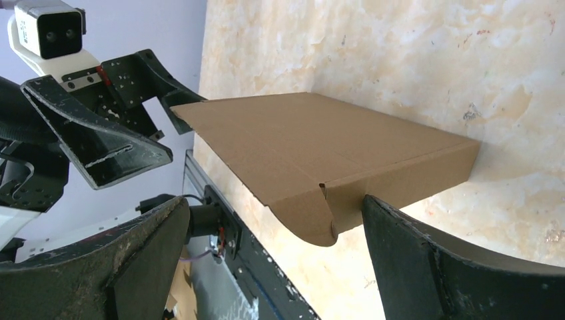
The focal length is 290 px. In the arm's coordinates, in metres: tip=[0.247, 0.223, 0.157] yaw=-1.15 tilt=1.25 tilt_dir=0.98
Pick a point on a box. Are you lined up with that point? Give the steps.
Box: at (316, 151)
Spot straight below the gripper: (431, 195)
Offset right in the picture: about -0.003 m
Offset up in the picture: about 0.028 m
Picture right, in the arm's axes = (cos(yaw), sin(yaw)) = (cos(-1.15), sin(-1.15)) = (0.408, -0.913)
Picture up, in the arm's axes = (-sin(yaw), cos(yaw)) = (0.913, 0.408)
Move = offset right * picture right + offset up * picture up = -0.003 * (0.408, -0.913) + 0.028 * (0.913, 0.408) = (0.024, 0.014) m
New position = tip + move = (0.247, 0.223) + (0.024, 0.014) = (0.271, 0.237) m
Length of the move = sqrt(0.024^2 + 0.014^2) = 0.028 m
Lined up (within 0.02 m)? 0.028 >= 0.02, so no
